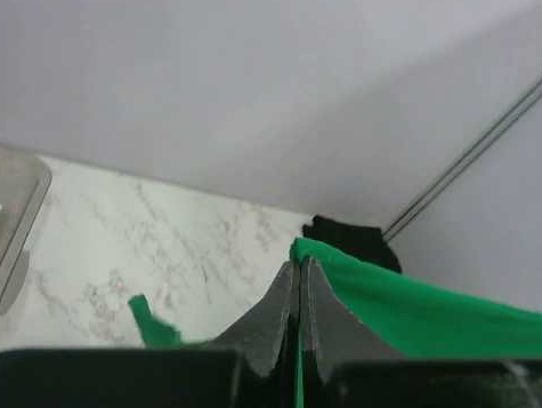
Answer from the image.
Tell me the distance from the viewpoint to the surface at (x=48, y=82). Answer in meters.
Approx. 0.696 m.
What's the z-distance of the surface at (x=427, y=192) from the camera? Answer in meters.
Approx. 1.111 m.
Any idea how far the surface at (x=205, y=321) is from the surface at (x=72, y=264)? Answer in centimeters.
Approx. 21.7 cm.
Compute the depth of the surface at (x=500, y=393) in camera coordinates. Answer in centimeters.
Approx. 3.0 cm.
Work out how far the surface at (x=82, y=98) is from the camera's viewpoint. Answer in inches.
Approx. 28.7 in.
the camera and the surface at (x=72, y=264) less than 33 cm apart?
Nope.
